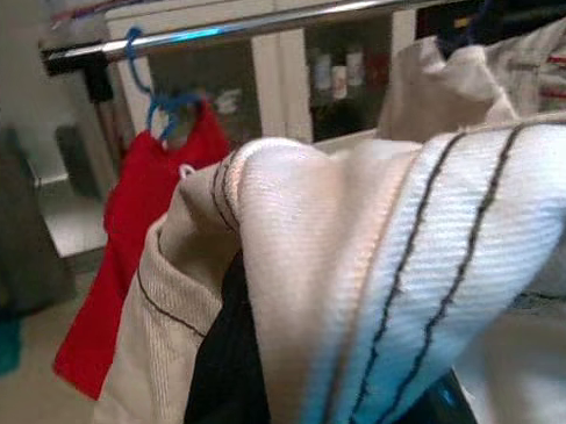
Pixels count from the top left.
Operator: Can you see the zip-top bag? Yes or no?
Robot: No.
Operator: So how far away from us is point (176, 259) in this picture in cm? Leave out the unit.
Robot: 11
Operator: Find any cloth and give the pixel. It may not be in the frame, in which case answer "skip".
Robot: (413, 238)
